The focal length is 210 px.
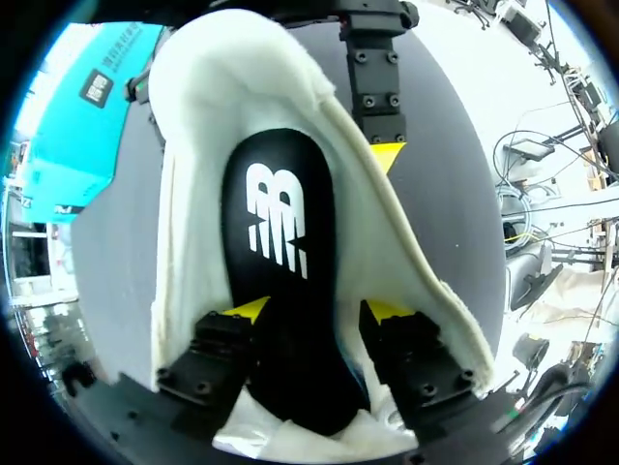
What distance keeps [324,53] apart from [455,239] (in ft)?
0.660

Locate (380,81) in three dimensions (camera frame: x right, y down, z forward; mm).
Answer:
(29, -64, 69)

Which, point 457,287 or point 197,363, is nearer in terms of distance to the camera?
point 197,363

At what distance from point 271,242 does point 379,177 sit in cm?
6.6

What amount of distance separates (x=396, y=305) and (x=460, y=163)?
129 mm

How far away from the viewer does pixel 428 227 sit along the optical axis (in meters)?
0.130

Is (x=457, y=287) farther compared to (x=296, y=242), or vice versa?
(x=457, y=287)

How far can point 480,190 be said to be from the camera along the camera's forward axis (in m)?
0.127

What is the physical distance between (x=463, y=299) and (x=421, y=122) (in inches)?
5.84

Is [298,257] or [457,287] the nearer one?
[298,257]

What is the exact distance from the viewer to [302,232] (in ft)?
0.344

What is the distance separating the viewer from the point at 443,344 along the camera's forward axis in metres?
0.060

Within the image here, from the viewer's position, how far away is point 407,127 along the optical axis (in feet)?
0.439

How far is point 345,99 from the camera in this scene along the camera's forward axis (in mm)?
138

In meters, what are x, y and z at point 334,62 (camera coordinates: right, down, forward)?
(0.019, -0.151, 0.141)

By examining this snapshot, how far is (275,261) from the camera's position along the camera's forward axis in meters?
0.107

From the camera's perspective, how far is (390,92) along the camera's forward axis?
72mm
